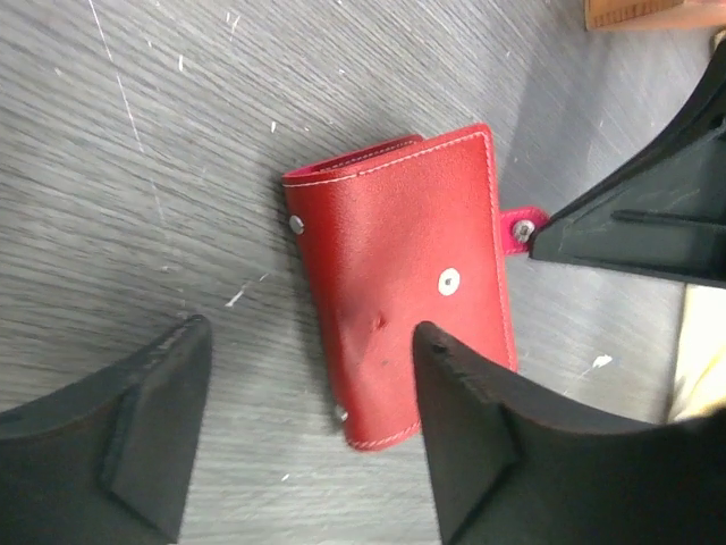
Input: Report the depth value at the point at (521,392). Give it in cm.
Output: roughly 9.2cm
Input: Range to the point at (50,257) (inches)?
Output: roughly 4.6in
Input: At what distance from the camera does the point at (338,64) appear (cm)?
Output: roughly 17.5cm
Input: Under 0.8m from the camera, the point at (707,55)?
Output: yes
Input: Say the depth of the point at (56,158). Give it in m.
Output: roughly 0.117m
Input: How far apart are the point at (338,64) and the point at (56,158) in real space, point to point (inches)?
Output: roughly 4.0in
